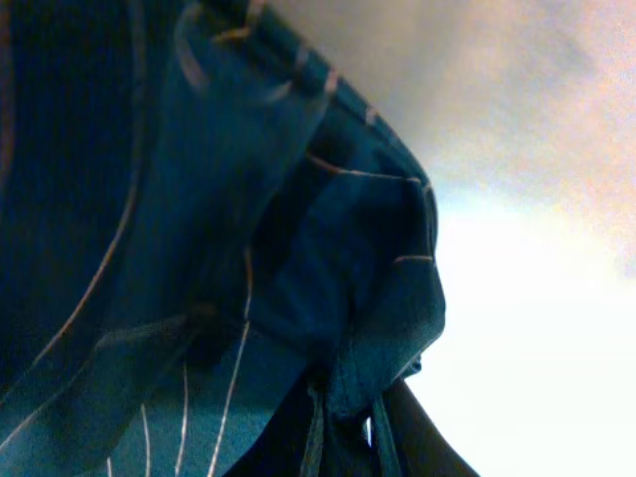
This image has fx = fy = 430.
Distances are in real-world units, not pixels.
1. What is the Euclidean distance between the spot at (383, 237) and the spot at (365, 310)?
approximately 0.016 m
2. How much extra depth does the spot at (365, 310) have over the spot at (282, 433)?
approximately 0.025 m
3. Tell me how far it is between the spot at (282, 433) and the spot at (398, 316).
approximately 0.036 m
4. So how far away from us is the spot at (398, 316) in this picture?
approximately 0.091 m
